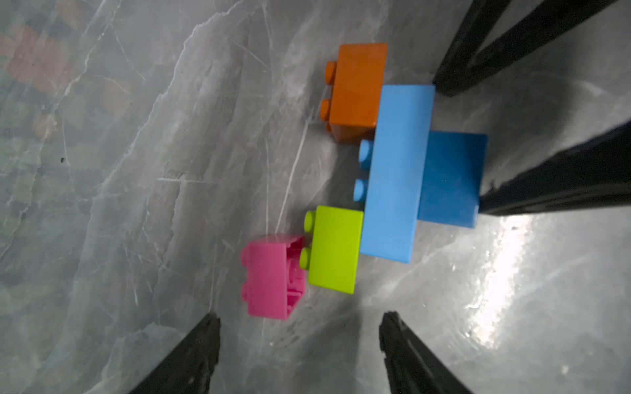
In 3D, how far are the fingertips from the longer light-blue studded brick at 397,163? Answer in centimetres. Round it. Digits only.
7

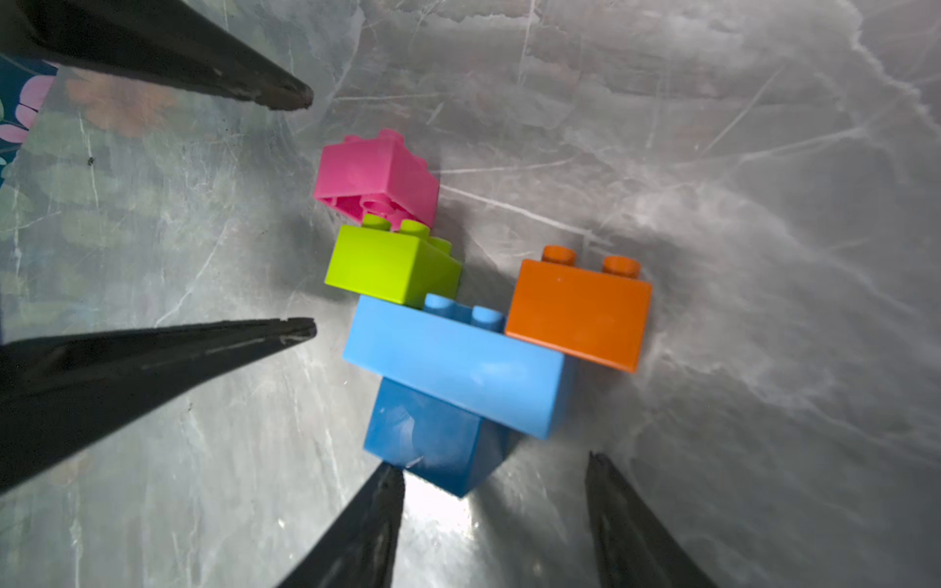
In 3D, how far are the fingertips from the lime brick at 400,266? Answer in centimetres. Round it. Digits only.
6

